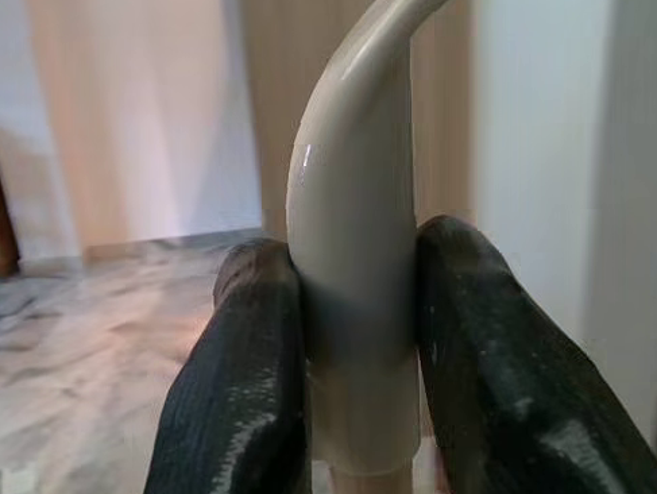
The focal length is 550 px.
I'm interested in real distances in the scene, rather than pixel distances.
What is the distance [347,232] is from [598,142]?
0.74 metres

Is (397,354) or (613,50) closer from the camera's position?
(397,354)

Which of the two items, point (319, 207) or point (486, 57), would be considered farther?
point (486, 57)

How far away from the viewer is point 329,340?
0.09 m

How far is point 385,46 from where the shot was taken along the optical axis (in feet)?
0.23

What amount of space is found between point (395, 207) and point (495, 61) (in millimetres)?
967

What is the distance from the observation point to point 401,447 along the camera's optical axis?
99 mm

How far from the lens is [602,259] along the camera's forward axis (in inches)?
29.49

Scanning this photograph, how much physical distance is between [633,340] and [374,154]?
32.92 inches

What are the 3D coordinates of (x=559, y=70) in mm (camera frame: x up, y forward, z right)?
(243, 776, 318)

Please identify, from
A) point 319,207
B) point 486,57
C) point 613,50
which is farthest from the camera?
point 486,57

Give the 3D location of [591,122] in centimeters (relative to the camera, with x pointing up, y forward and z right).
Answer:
(16.2, 72.9, 34.1)

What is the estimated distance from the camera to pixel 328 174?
0.253 ft

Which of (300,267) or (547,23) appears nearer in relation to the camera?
(300,267)

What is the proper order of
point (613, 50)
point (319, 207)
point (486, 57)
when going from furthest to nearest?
point (486, 57), point (613, 50), point (319, 207)

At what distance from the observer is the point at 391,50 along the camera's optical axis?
0.230 ft

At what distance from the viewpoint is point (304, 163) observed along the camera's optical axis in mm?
79

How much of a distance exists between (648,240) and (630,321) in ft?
0.38

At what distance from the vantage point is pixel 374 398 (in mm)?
91

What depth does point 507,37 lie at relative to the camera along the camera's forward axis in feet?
2.97

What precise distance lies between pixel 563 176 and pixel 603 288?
6.48 inches

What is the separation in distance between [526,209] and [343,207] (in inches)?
34.09

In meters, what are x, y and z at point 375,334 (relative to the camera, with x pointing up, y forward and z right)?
(-0.014, 0.086, 0.007)
